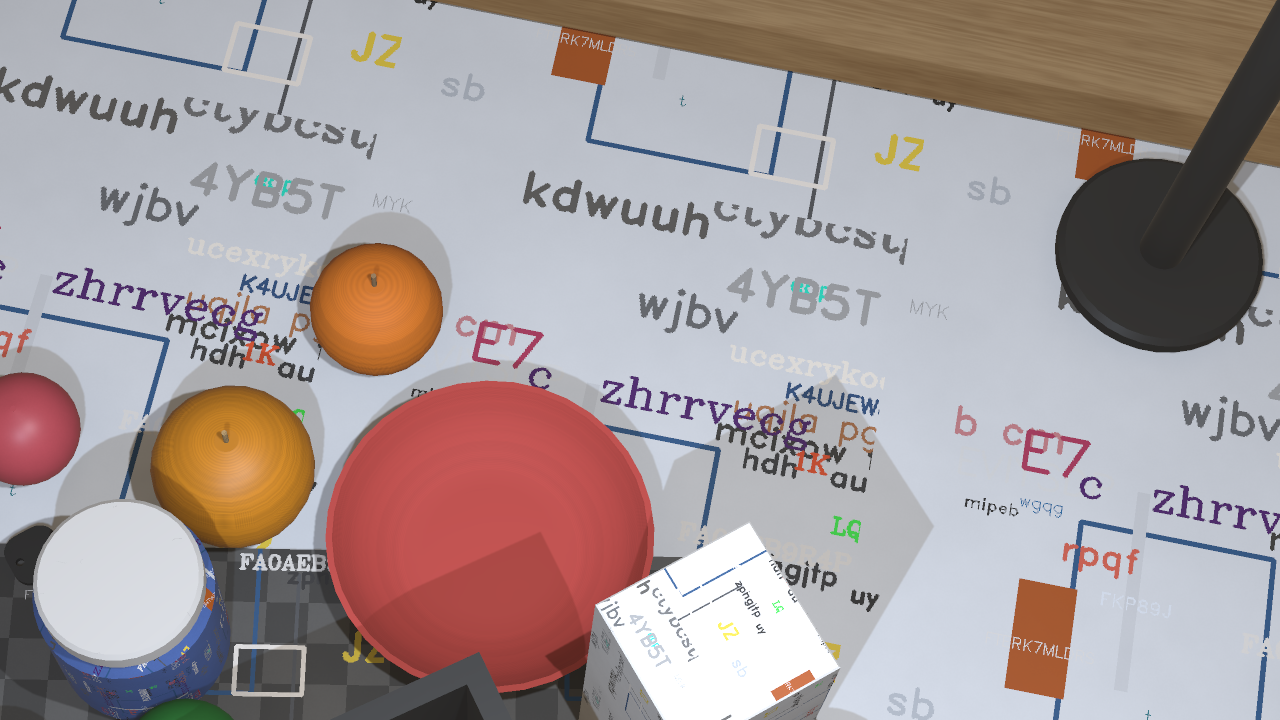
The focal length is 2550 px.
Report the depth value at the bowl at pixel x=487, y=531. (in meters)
~1.22m
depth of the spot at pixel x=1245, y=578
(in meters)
~1.24m
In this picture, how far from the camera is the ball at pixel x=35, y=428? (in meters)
~1.18m
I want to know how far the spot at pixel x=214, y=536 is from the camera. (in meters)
~1.17m
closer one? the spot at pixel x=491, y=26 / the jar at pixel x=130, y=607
the jar at pixel x=130, y=607
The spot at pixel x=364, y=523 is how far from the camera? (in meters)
~1.21m
